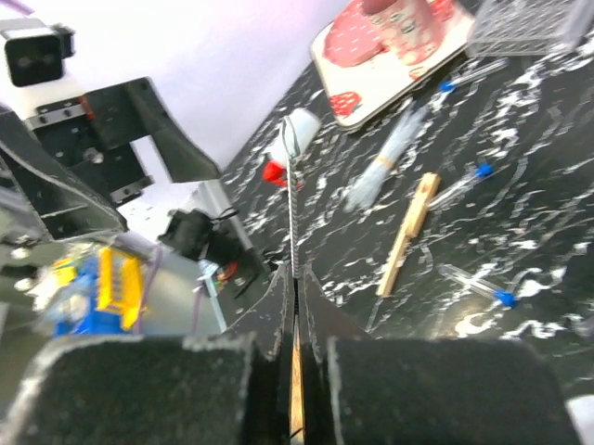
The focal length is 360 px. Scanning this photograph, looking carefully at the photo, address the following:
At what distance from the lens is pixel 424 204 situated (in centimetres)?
47.8

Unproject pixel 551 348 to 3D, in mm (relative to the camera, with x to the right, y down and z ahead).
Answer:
(235, 114, 337)

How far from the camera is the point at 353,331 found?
0.272ft

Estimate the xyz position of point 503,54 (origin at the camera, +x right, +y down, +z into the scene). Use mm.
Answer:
(283, -240, 501)

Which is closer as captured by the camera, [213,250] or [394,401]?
[394,401]

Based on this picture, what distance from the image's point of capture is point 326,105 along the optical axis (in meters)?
0.732

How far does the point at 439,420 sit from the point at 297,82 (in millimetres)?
884

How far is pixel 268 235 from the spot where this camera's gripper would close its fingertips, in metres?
0.541

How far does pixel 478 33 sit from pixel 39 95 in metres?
0.541

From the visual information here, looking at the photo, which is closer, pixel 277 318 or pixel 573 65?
pixel 277 318

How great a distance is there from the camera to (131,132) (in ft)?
1.108

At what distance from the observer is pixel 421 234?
1.559 ft

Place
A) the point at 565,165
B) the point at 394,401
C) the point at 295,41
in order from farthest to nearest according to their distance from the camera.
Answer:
1. the point at 295,41
2. the point at 565,165
3. the point at 394,401

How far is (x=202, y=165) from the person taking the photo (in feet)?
1.065

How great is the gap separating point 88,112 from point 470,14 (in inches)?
22.51

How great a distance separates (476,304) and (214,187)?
2.198 ft

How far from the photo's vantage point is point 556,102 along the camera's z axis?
0.427 metres

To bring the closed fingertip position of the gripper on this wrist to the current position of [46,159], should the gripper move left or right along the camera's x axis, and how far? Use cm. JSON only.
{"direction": "left", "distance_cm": 18.3}

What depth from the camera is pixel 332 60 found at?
29.81 inches

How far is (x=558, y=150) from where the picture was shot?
404mm

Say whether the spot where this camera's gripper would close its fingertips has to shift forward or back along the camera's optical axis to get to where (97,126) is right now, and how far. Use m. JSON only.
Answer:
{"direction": "forward", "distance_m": 0.168}

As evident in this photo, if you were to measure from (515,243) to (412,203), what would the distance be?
0.448 ft

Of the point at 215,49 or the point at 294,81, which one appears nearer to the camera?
the point at 215,49

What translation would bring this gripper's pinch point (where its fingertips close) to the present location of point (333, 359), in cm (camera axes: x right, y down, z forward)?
(0.5, -0.7, -11.5)

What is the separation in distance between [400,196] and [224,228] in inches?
15.83

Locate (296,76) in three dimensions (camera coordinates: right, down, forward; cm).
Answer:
(-1.0, -35.6, 85.9)

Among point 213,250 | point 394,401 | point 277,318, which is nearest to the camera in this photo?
point 394,401
